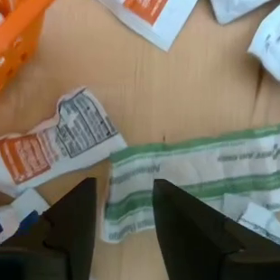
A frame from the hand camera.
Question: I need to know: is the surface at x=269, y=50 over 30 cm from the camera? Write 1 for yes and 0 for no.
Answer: 0

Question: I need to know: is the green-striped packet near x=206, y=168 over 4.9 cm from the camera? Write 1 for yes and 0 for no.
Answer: 1

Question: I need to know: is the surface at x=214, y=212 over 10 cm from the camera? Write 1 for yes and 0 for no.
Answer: 0

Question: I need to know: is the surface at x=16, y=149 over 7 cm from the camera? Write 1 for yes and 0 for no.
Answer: 1

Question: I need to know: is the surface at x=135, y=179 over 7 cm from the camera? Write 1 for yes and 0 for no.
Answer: 1

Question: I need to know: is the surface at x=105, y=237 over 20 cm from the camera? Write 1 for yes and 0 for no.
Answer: 0

